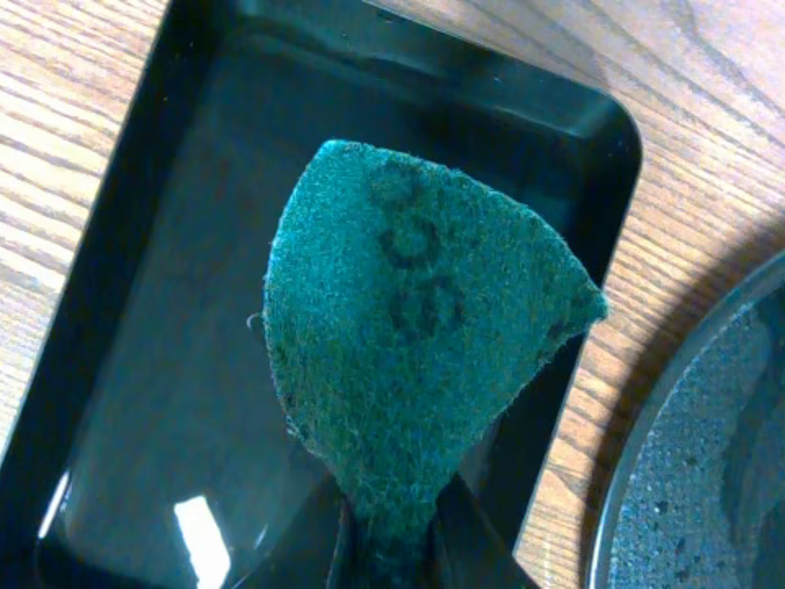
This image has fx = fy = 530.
width of the green sponge at (430, 292) in scene - 0.040 m
more distant of the small rectangular black tray at (151, 432) / the green sponge at (430, 292) - the small rectangular black tray
